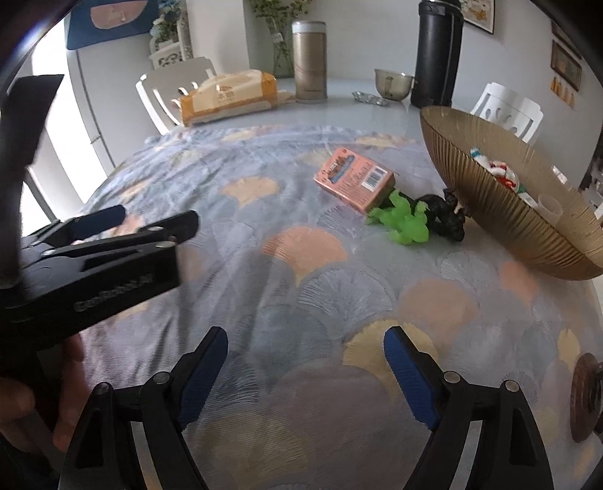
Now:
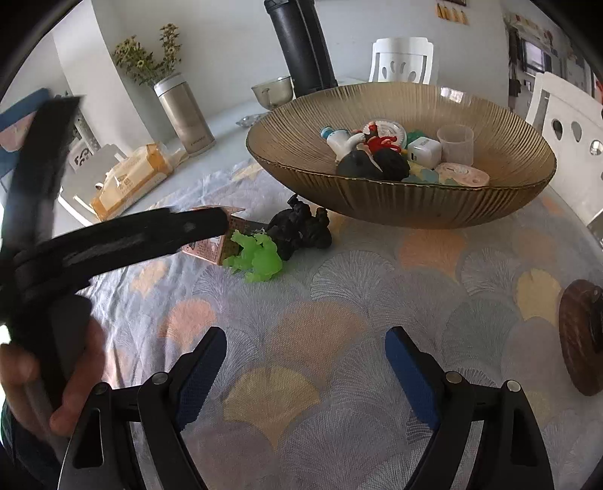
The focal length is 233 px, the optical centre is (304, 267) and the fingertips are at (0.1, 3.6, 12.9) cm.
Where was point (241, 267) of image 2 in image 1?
[385, 222]
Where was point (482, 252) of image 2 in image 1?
[545, 299]
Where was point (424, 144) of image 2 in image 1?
[529, 200]
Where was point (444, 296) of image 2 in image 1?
[522, 317]
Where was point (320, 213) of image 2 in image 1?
[462, 213]
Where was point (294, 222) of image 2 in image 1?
[442, 208]
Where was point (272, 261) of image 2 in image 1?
[423, 231]
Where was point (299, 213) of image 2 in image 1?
[451, 204]
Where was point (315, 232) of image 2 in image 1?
[457, 225]
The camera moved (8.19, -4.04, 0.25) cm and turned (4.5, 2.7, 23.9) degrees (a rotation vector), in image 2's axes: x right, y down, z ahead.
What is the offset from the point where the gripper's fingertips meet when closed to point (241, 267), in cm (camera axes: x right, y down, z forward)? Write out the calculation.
Match in image 1: (385, 222)
Lens distortion: small
With the camera's turn undone = (385, 222) rotated by (-4.5, -2.7, -23.9) degrees = (351, 215)
Shift in x = 351 - 241 = 110 px
Pixels from centre = 351 - 304 = 47 px
Depth = (focal length * move right - pixels from centre * move ahead) / shift = (233 * 8.19 - 47 * 0.25) / 110 = (1908.27 - 11.75) / 110 = 1896.52 / 110 = 17.2 cm
Right of the camera = (x - centre x) * depth / focal length = (241 - 304) * 17.2 / 233 = -4.7 cm
Down from the camera = (y - centre y) * depth / focal length = (267 - 267) * 17.2 / 233 = 0.0 cm
From the fingertips = (right, down, depth) - fingertips = (-4.7, 0.0, 17.2) - (0.1, 3.6, 12.9) = (-4.8, -3.6, 4.3) cm
If I closed now, would that point be between the fingertips? no
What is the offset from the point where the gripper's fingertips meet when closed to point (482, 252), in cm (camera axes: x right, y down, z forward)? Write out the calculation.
Match in image 1: (545, 299)
Lens distortion: too large to triangulate
Depth by eye ~ 12.9 cm
Right of the camera ~ 12.6 cm
Down from the camera ~ -1.1 cm
From the fingertips = (right, down, depth) - fingertips = (12.6, -1.1, 12.9) - (0.1, 3.6, 12.9) = (12.5, -4.7, 0.0) cm
If I closed now, would that point be between the fingertips? no
